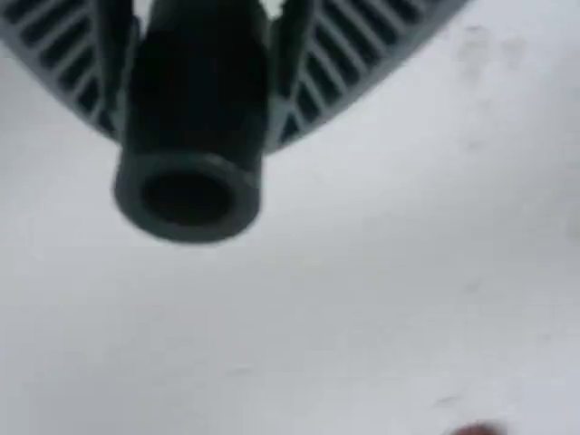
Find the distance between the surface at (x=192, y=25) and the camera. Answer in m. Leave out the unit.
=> 0.066
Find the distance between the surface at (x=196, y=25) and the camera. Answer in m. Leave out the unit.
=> 0.066
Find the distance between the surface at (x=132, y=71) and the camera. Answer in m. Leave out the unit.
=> 0.065
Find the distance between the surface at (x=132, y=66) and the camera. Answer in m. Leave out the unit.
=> 0.065
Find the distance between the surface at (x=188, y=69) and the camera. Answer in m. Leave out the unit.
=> 0.062
